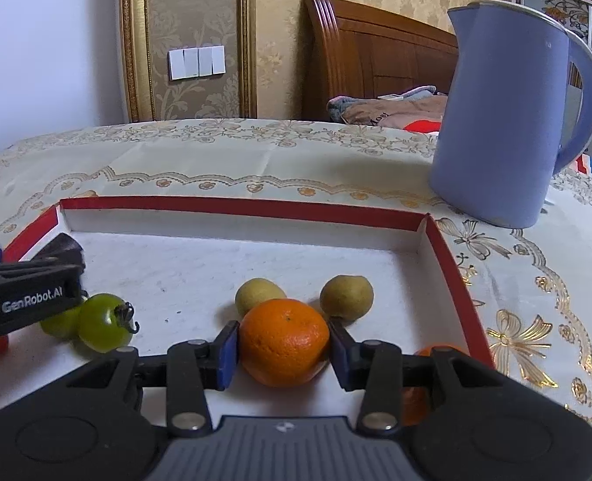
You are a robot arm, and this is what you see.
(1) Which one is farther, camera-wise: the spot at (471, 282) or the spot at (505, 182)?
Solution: The spot at (505, 182) is deeper.
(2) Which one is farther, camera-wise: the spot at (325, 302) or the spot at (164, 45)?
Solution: The spot at (164, 45) is deeper.
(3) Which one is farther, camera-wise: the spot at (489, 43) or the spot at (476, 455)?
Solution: The spot at (489, 43) is deeper.
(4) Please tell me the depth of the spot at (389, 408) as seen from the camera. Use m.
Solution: 0.061 meters.
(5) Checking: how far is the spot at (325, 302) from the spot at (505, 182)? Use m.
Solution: They're about 0.239 meters apart.
